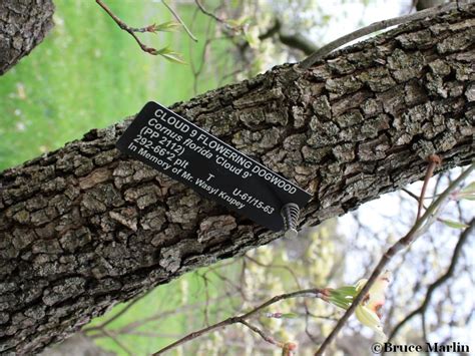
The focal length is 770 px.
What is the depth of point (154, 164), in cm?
38.0
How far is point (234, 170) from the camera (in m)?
0.381
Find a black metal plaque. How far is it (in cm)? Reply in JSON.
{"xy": [208, 165], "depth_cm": 38.1}
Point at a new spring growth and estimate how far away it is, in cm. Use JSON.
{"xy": [367, 303], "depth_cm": 36.5}
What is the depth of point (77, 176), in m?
0.394
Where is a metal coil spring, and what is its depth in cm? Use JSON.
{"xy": [290, 219], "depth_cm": 38.1}
